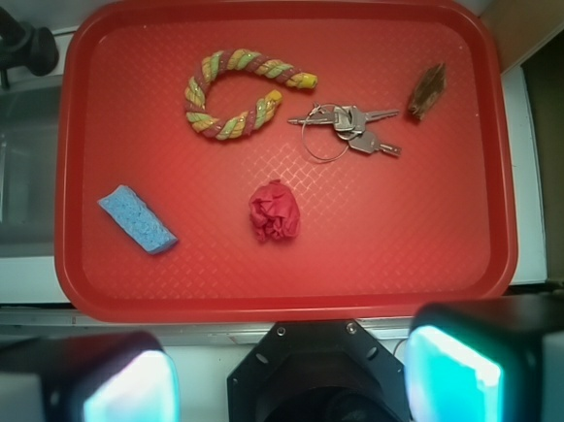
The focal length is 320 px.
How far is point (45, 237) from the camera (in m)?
0.280
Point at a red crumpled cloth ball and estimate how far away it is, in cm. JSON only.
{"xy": [273, 211], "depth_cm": 24.2}
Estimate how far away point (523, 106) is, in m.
0.300
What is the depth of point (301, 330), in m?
0.263
